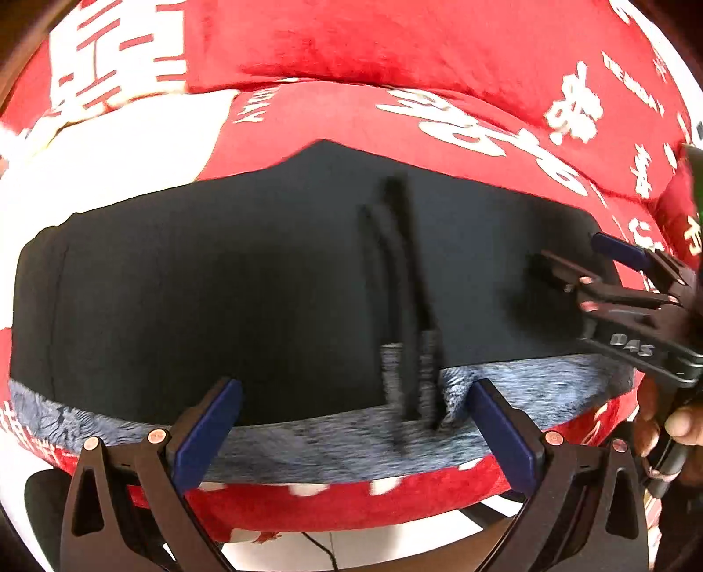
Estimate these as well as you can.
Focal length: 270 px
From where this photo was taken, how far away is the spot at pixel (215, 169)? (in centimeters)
20.2 cm

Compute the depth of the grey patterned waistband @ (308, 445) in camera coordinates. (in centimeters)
11.4 cm

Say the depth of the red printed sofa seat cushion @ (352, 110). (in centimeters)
27.4 cm

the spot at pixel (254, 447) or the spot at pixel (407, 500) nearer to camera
The spot at pixel (254, 447)

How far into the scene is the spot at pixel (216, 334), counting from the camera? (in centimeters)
12.9 cm

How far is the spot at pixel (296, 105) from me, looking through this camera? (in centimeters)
27.1 cm

